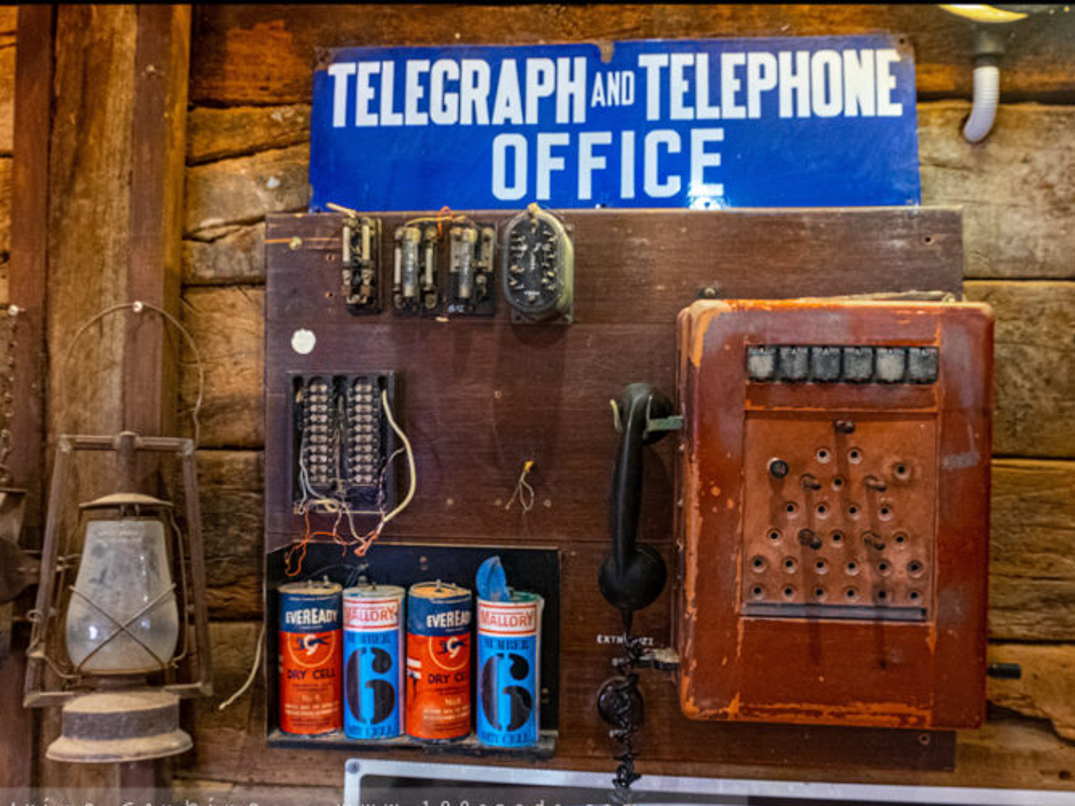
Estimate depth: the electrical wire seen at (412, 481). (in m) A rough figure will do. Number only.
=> 1.14
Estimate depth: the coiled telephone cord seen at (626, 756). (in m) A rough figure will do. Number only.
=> 1.11
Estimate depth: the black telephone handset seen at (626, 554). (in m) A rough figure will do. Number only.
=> 1.08
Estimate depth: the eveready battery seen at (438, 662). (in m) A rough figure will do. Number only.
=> 1.10
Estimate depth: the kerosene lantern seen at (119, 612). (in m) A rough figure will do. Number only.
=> 1.08
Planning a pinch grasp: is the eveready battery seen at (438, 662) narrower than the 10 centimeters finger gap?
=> yes
